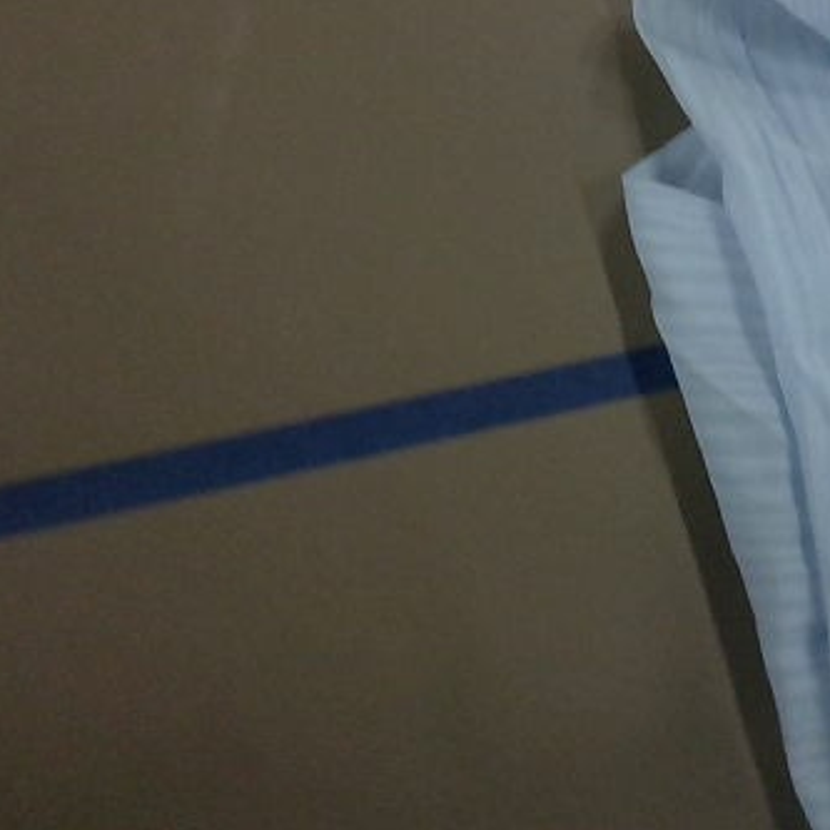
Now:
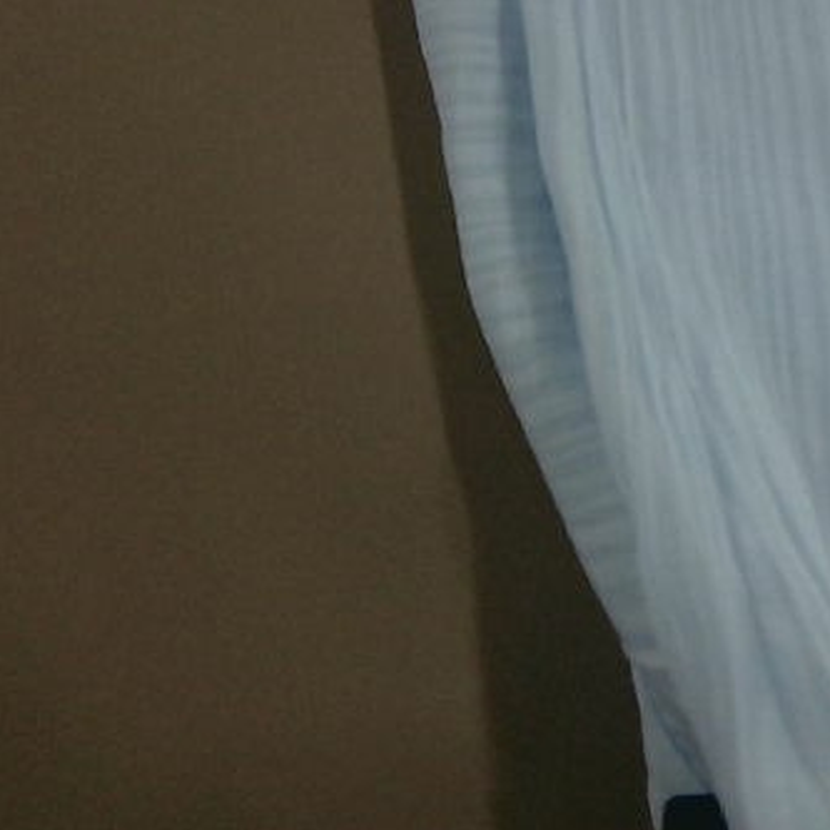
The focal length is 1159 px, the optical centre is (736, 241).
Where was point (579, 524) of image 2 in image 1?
out of view
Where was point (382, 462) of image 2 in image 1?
out of view
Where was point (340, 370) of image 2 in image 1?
out of view
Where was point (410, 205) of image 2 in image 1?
[743, 705]
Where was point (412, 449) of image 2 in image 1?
out of view
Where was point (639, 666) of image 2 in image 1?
out of view
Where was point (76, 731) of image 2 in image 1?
out of view
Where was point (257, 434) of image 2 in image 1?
out of view
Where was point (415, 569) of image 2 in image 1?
out of view
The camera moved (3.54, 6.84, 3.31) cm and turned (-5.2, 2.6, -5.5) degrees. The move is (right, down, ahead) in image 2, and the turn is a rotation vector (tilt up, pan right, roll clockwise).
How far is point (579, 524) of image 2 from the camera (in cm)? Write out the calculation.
Same point in image 1: out of view, so can't triangulate
Depth ≈ 16.3 cm
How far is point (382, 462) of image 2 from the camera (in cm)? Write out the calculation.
Same point in image 1: out of view, so can't triangulate
Depth ≈ 16.4 cm
